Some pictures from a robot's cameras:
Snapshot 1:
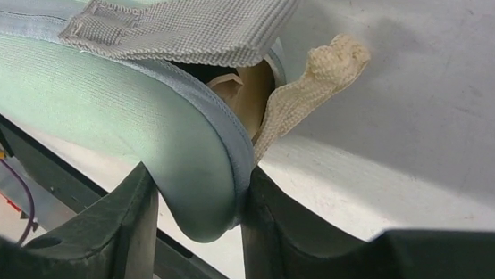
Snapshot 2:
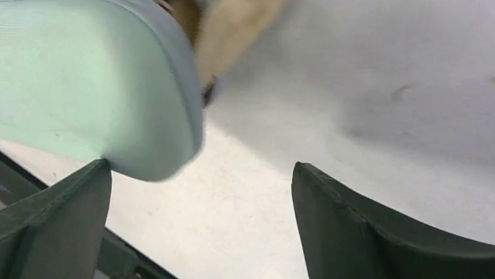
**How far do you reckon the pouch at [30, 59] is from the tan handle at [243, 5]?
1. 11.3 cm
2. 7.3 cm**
2

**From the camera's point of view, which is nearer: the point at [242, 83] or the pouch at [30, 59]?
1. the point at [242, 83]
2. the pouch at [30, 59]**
2

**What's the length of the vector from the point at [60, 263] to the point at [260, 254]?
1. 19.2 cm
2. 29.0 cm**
1

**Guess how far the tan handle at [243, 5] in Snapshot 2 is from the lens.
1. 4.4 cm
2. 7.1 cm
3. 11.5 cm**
3

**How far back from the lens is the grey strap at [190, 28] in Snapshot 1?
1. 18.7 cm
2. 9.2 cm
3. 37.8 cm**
2

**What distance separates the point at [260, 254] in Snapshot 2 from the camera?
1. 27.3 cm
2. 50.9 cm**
1

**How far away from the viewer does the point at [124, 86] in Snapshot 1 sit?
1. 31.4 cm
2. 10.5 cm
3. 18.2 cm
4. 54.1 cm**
2

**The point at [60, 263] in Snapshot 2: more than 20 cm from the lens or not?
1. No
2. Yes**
1

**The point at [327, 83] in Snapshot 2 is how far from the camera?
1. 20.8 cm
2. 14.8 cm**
2

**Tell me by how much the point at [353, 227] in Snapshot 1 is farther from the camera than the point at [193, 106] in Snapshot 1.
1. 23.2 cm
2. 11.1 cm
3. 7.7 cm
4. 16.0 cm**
3

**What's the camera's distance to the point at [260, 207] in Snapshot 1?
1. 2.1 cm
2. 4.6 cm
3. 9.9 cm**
3

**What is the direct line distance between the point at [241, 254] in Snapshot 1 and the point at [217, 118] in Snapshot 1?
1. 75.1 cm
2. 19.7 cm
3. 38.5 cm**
2

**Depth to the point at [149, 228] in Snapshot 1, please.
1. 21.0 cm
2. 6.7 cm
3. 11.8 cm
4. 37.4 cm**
3

